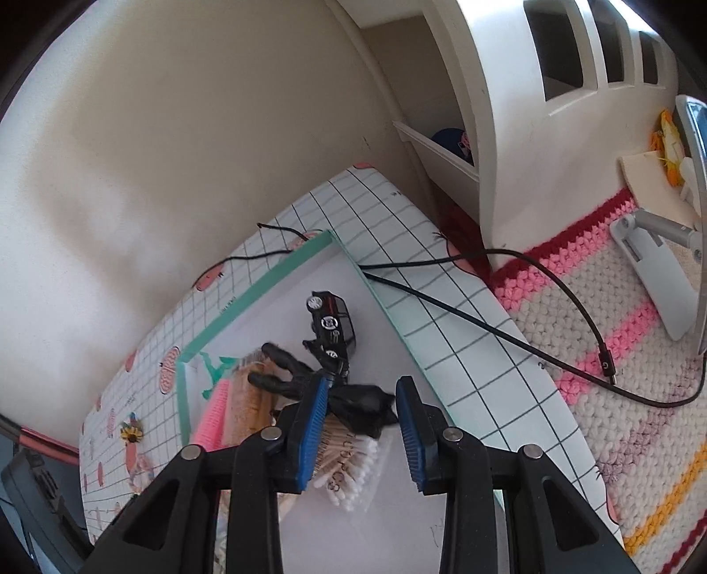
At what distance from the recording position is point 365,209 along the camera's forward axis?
0.917 feet

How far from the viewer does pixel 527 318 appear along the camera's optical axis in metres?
0.163

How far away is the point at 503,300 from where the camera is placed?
0.176 meters

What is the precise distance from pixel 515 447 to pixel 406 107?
429 mm

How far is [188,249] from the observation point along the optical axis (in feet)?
1.300

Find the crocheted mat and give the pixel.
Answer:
[617, 401]

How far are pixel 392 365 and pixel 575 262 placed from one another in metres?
0.164

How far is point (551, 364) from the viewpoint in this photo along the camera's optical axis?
14.1cm

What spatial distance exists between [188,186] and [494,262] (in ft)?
1.353

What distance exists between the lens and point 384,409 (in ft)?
0.416

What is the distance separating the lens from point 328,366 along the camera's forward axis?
0.549 feet

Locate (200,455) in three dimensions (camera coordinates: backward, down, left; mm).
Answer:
(-61, 43, 46)

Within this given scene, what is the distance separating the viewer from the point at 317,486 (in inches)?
5.41

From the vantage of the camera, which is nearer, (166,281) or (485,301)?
(485,301)

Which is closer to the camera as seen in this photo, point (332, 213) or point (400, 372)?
point (400, 372)

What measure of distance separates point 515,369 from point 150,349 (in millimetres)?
527

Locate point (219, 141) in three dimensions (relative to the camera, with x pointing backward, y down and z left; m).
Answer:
(-0.293, -0.236, 0.197)

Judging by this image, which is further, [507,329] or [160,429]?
[160,429]
